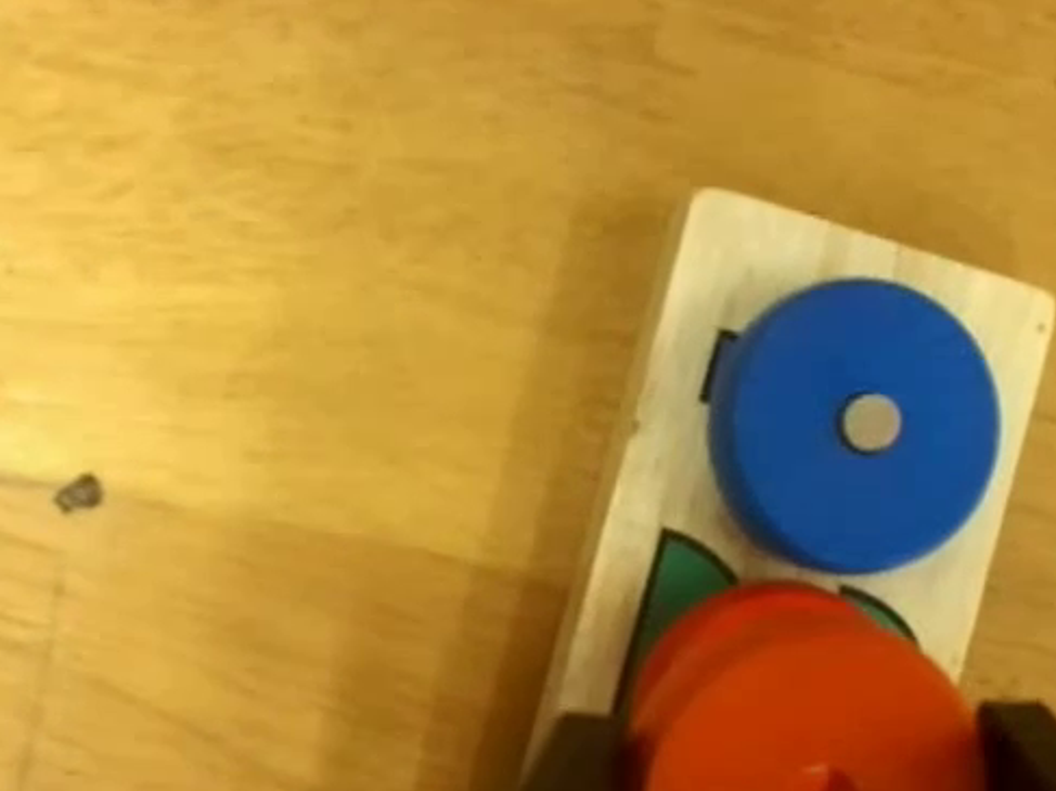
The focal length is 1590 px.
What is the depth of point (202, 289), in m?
0.210
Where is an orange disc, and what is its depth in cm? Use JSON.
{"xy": [812, 744], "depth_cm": 15.5}
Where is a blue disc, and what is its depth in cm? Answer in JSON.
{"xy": [840, 506], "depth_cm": 20.2}
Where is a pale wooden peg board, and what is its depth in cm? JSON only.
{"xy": [753, 252], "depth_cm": 20.8}
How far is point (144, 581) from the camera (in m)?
0.211
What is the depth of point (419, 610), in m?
0.217
